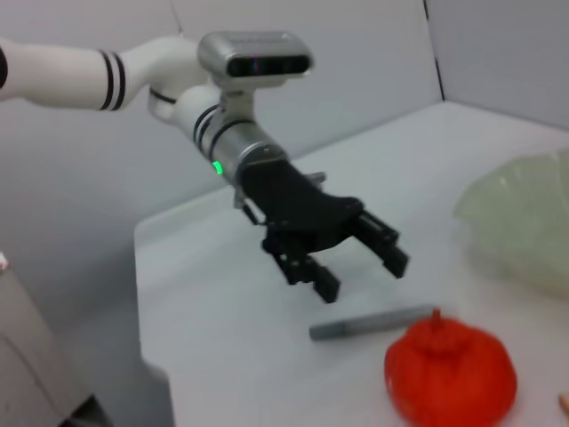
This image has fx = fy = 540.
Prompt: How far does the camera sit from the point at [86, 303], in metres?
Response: Somewhere near 0.944m.

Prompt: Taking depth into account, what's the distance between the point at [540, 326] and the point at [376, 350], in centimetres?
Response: Approximately 12.9cm.

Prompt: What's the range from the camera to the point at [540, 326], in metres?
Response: It's roughly 0.422m from the lens.

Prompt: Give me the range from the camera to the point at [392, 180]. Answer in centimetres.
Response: 75.3cm or so.

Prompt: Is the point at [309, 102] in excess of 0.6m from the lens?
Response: yes

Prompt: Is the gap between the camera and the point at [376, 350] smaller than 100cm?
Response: yes

